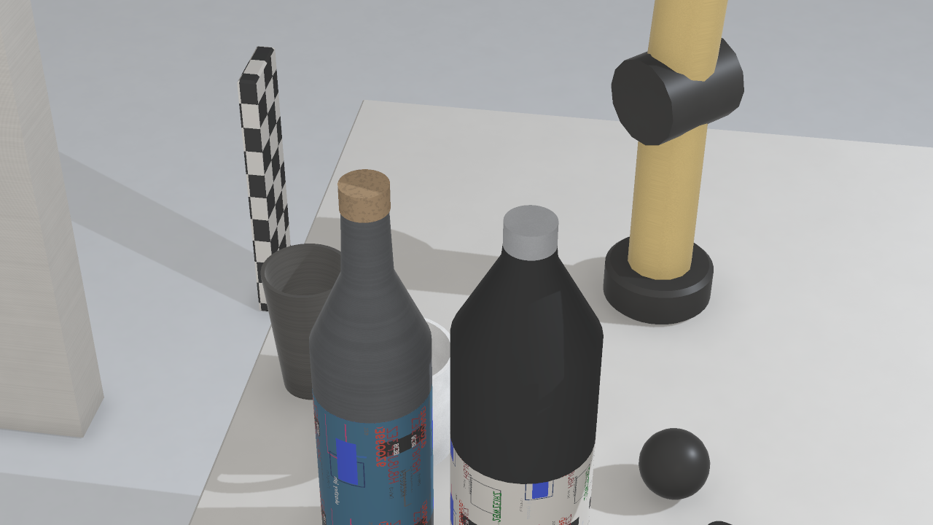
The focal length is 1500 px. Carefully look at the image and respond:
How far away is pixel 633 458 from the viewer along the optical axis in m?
1.108

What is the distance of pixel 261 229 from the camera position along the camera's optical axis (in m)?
2.509

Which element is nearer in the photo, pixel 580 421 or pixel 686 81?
pixel 580 421

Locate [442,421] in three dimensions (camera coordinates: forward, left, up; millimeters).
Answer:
(1082, 17, -115)

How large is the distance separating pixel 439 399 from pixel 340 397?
0.545 feet

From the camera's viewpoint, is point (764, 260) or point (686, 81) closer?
point (686, 81)

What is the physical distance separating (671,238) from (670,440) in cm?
20.8

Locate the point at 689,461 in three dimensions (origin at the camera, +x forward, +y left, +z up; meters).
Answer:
(1.044, -0.155, -0.139)

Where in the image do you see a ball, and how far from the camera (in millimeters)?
(674, 464), 1043 millimeters

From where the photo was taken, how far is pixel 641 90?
44.27 inches

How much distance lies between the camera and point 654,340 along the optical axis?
1218 millimetres

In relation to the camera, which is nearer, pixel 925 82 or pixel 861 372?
pixel 861 372

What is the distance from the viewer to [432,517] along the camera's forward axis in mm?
1012

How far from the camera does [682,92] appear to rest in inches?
43.57

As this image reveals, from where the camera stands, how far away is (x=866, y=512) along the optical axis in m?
1.065

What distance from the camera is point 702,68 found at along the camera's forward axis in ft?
3.638

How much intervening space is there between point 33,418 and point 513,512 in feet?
5.338

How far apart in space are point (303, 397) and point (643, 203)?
1.014ft
